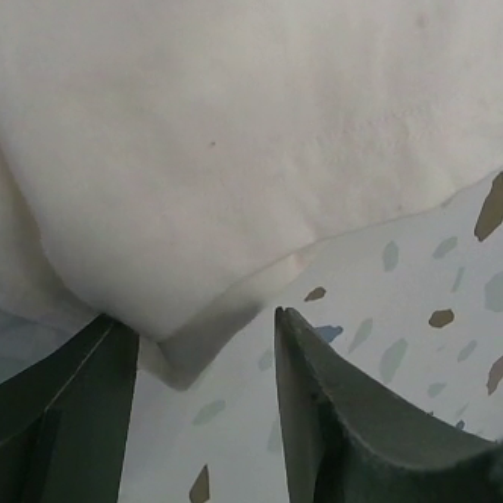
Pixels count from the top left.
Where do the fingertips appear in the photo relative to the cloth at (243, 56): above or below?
Below.
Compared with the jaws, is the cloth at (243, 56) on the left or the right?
Right.
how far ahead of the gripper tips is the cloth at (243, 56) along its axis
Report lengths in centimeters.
~4.7 centimeters.
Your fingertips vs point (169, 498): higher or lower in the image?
Higher.
